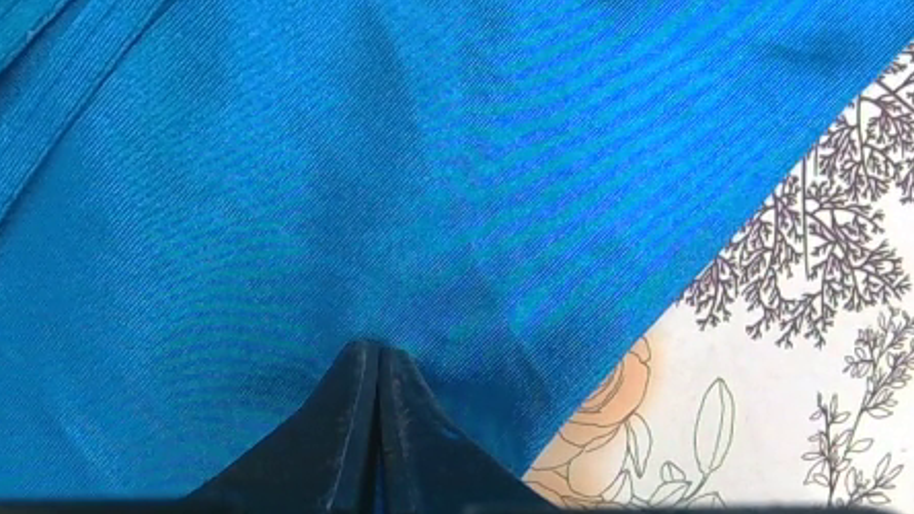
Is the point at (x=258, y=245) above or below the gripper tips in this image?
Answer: Above.
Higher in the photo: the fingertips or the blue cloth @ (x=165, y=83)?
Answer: The blue cloth @ (x=165, y=83).
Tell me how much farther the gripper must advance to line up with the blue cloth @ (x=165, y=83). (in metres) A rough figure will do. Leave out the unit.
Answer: 0.03
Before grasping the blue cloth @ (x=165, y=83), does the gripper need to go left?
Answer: Yes.
